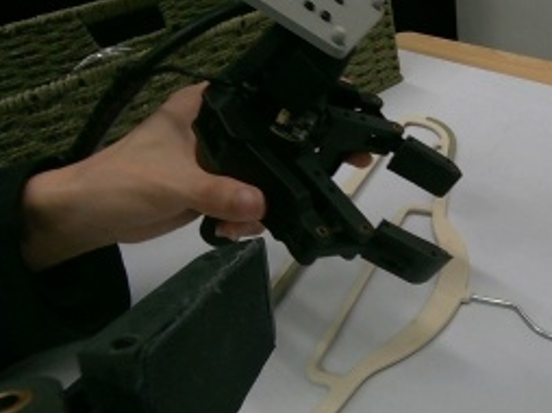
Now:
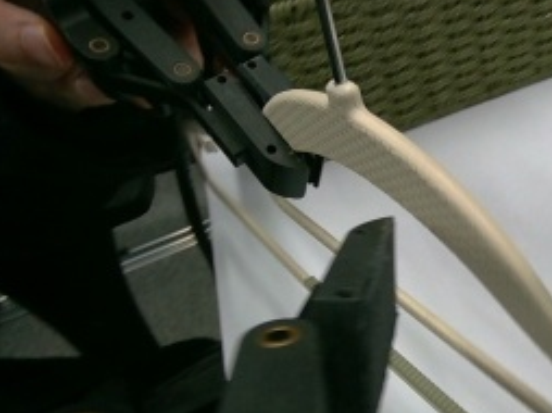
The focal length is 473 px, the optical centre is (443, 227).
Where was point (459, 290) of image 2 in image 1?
hidden
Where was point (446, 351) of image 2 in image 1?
hidden
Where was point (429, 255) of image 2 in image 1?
hidden
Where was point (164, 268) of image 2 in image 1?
out of view
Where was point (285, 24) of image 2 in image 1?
[28, 113]
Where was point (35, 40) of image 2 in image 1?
moved
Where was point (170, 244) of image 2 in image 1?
out of view
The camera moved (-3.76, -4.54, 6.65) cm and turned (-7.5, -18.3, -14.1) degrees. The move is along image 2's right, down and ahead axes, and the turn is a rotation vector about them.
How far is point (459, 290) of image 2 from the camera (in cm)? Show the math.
Match in image 1: hidden, so can't triangulate
Estimated depth ≈ 26.6 cm
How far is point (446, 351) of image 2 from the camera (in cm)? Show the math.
Match in image 1: hidden, so can't triangulate
Estimated depth ≈ 24.0 cm
